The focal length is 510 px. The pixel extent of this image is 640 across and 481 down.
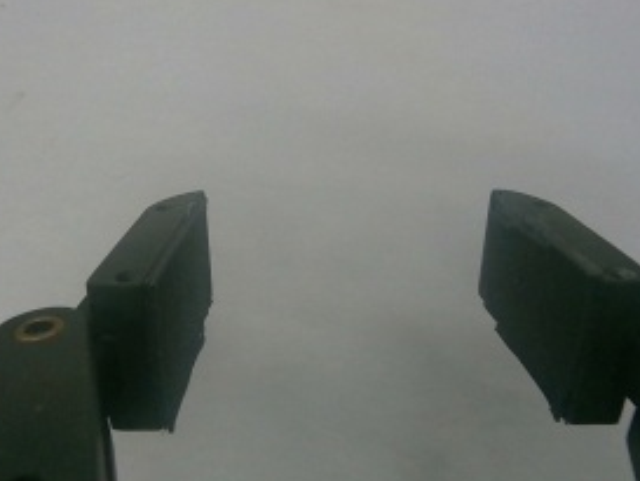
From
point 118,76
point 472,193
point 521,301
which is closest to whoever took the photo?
point 521,301

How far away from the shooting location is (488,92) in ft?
0.57

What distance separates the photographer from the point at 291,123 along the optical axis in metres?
0.17

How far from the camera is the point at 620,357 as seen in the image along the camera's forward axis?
0.07m

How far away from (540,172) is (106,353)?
0.14 m

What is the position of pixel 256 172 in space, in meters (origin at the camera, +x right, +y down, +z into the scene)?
(-0.020, -0.021, 0.158)

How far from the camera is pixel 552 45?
7.30 inches

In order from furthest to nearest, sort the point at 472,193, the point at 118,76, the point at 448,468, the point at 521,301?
the point at 118,76
the point at 472,193
the point at 448,468
the point at 521,301

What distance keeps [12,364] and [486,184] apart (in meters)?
0.13

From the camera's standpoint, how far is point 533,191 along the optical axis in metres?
0.15

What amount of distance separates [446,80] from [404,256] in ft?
0.23

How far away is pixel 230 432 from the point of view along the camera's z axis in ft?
0.40

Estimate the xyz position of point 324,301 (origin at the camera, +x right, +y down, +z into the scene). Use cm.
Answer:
(0.1, 1.6, 13.7)

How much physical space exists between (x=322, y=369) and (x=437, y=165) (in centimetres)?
7.3

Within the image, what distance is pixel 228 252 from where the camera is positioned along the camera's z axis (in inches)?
5.67

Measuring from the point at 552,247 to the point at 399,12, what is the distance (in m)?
0.14

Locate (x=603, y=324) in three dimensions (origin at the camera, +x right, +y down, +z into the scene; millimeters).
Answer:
(40, 12, 72)

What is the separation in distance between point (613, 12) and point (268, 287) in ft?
0.56

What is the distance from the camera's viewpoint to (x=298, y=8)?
19.6cm

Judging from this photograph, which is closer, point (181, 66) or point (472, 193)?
point (472, 193)

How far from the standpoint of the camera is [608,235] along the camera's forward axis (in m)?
0.15

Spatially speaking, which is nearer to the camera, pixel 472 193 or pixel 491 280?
pixel 491 280

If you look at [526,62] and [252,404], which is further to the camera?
[526,62]
